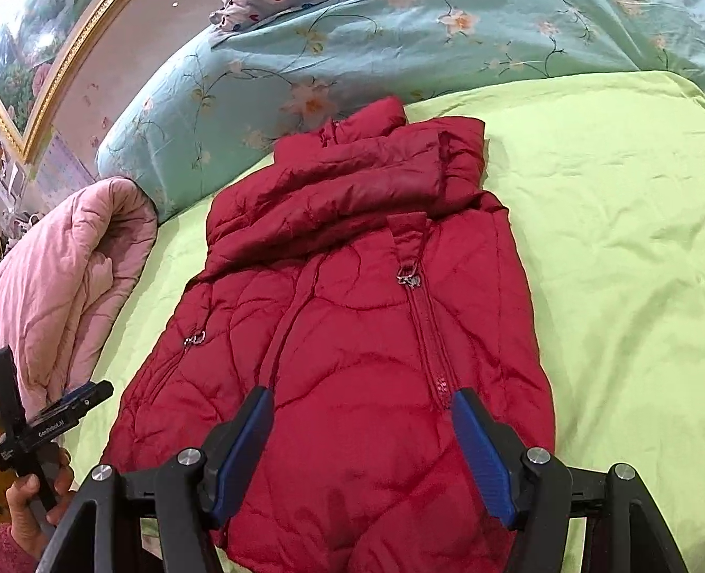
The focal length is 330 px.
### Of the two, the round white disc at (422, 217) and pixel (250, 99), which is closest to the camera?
no round white disc in view

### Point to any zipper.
(430, 340)

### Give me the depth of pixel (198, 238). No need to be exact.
about 68 cm

